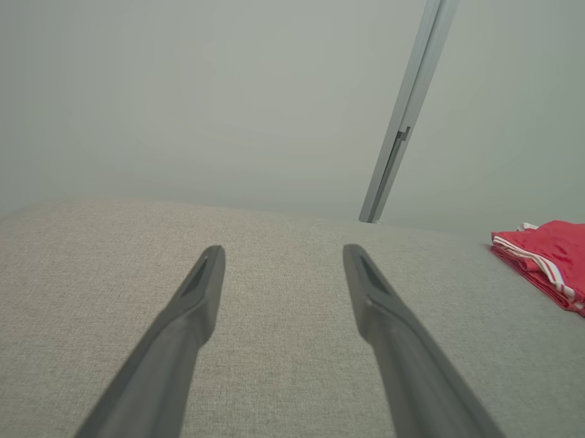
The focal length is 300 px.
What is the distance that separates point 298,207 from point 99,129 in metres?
0.502

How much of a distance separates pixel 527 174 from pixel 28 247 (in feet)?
3.589

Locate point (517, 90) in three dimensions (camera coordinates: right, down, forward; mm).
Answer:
(550, -317, 731)

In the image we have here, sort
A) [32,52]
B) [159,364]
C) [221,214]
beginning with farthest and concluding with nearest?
[32,52] > [221,214] > [159,364]

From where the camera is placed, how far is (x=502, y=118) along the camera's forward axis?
760 mm

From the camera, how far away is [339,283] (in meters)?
0.322

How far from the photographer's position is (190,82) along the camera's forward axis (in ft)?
2.121

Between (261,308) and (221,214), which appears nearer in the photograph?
(261,308)

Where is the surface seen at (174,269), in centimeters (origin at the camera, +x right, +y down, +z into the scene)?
(-12.1, 5.2, 30.3)

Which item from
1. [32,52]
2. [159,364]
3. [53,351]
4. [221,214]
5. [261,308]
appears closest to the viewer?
[159,364]

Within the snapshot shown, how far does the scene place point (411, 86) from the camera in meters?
0.697

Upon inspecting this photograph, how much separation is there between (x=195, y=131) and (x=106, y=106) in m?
0.191

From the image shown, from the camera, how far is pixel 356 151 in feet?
2.484

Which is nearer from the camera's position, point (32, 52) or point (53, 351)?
point (53, 351)

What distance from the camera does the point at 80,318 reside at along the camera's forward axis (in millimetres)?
231

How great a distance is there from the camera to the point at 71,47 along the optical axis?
59.0 cm

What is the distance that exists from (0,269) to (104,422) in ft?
1.089

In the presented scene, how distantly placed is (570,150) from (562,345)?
0.786m

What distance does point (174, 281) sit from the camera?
0.937 ft

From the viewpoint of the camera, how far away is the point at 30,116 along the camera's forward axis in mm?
639

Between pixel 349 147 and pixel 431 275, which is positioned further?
pixel 349 147

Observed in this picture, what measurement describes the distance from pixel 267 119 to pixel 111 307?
0.552 meters

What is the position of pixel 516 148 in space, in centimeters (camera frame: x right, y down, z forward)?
(60.0, -19.1, 79.9)
